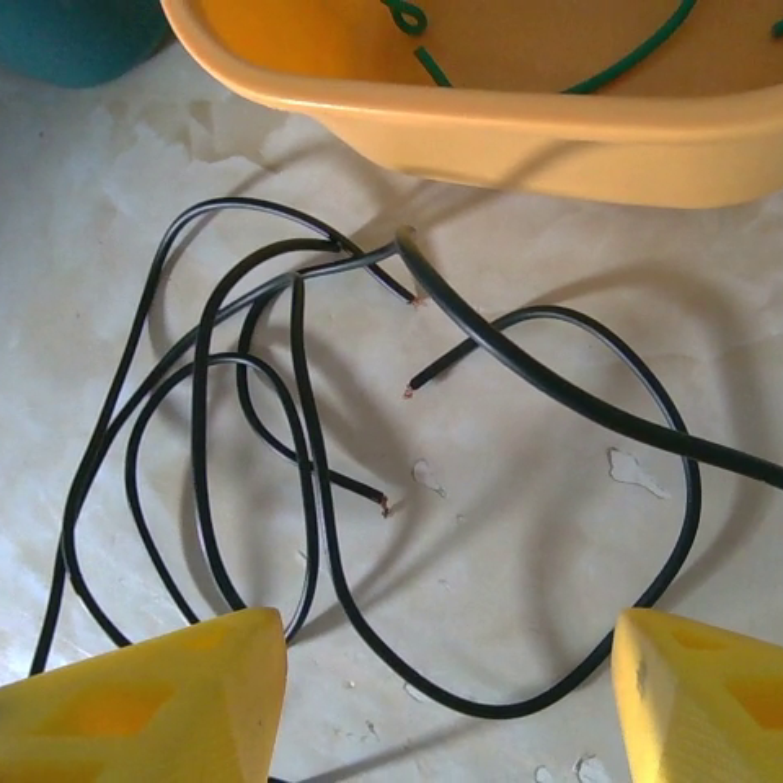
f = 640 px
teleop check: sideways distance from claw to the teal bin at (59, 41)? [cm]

left 11.6 cm

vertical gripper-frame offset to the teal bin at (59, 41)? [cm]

up 8.6 cm

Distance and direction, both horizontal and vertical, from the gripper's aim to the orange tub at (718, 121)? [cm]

right 3.9 cm, then up 6.8 cm

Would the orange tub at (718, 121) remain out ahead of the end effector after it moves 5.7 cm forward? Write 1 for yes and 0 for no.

0

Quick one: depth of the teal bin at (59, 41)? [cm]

19.1 cm

